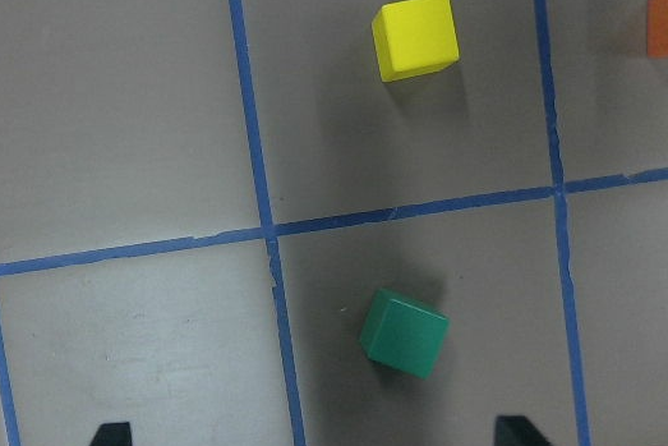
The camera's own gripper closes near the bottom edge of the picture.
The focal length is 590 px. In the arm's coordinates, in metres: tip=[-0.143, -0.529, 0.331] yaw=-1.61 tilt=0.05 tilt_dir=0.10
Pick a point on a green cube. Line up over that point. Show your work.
Green cube: at (402, 335)
Going straight down, the gripper lands at: (280, 264)
Offset right in the image ~ 0.090 m
Offset up in the image ~ -0.048 m
Image right, in the arm's axes = (cos(yaw), sin(yaw)) = (cos(-1.61), sin(-1.61)) = (-0.039, -0.999)
Image up, in the arm's axes = (-sin(yaw), cos(yaw)) = (0.999, -0.039)
Move = offset right * image right + offset up * image up = 0.090 * (-0.039, -0.999) + (-0.048) * (0.999, -0.039) = (-0.051, -0.088) m
New position = tip + move = (-0.143, -0.529) + (-0.051, -0.088) = (-0.194, -0.617) m
Length of the move = sqrt((-0.051)**2 + (-0.088)**2) = 0.102 m
Lined up before the move (within 0.02 m)? 0.102 >= 0.02, so no
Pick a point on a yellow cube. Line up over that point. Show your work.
Yellow cube: at (414, 31)
Going straight down, the gripper lands at: (280, 264)
Offset right in the image ~ 0.097 m
Offset up in the image ~ 0.179 m
Image right, in the arm's axes = (cos(yaw), sin(yaw)) = (cos(-1.61), sin(-1.61)) = (-0.039, -0.999)
Image up, in the arm's axes = (-sin(yaw), cos(yaw)) = (0.999, -0.039)
Move = offset right * image right + offset up * image up = 0.097 * (-0.039, -0.999) + 0.179 * (0.999, -0.039) = (0.175, -0.104) m
New position = tip + move = (-0.143, -0.529) + (0.175, -0.104) = (0.032, -0.633) m
Length of the move = sqrt(0.175**2 + (-0.104)**2) = 0.204 m
Lined up before the move (within 0.02 m)? 0.204 >= 0.02, so no
